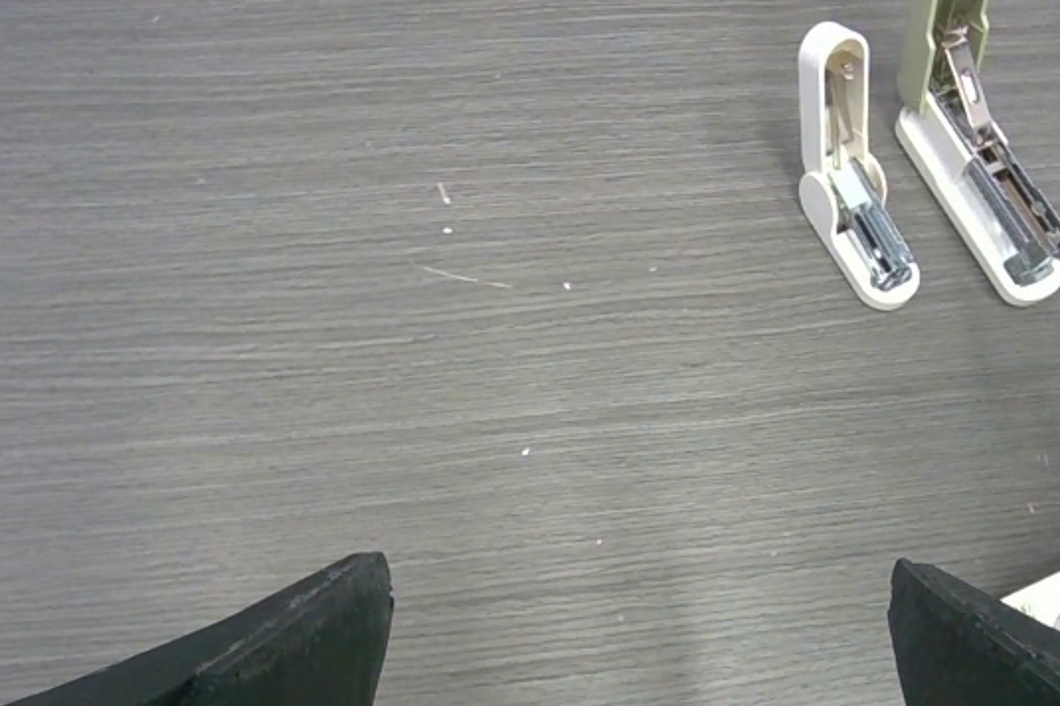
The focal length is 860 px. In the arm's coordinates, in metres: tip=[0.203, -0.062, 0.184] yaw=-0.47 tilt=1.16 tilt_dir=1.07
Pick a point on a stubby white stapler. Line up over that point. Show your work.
Stubby white stapler: pixel (1017, 234)
Where the gripper would land: (607, 651)
Gap right in the image ≈ 0.168 m
Gap up in the image ≈ 0.172 m
Image right, in the arm's axes = (cos(yaw), sin(yaw)) = (cos(-0.47), sin(-0.47)) = (0.892, -0.453)
Image up, in the arm's axes = (-sin(yaw), cos(yaw)) = (0.453, 0.892)
Move = gap right · image right + gap up · image up = 0.168 · (0.892, -0.453) + 0.172 · (0.453, 0.892) = (0.228, 0.077) m
New position = tip + move = (0.203, -0.062) + (0.228, 0.077) = (0.431, 0.015) m
Distance to move = √(0.228² + 0.077²) = 0.241 m
Lined up before moving (within 0.02 m)? 0.241 ≥ 0.02, so no
